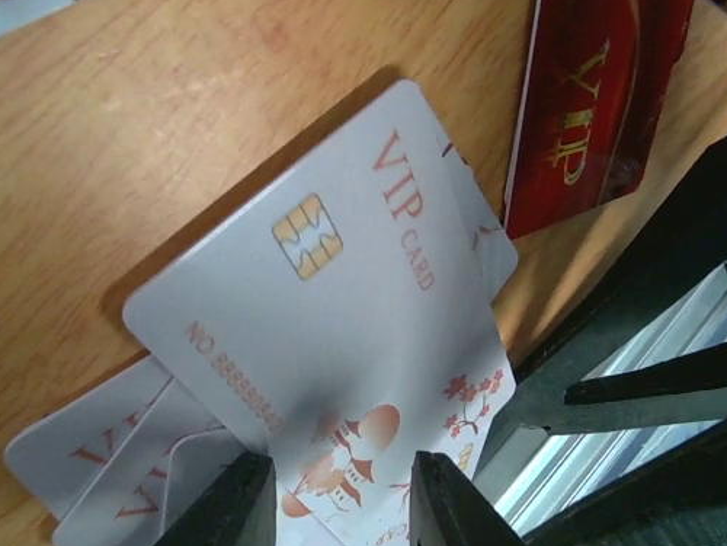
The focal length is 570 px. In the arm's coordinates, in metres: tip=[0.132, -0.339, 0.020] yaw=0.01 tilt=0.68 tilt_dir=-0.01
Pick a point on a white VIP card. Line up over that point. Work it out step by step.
White VIP card: pixel (319, 321)
Where the gripper would land: (307, 448)
Gap right in the picture ≈ 0.003 m
Gap up in the picture ≈ 0.026 m
Picture right, in the arm's axes = (cos(yaw), sin(yaw)) = (cos(0.01), sin(0.01)) = (1.000, 0.010)
Picture up, in the arm's axes = (-sin(yaw), cos(yaw)) = (-0.010, 1.000)
Move = gap right · picture right + gap up · picture up = 0.003 · (1.000, 0.010) + 0.026 · (-0.010, 1.000) = (0.003, 0.026) m
Goal = tip + move = (0.132, -0.339) + (0.003, 0.026) = (0.135, -0.313) m
Distance to move = √(0.003² + 0.026²) = 0.026 m
Lined up to begin with (within 0.02 m)? 0.026 ≥ 0.02, so no
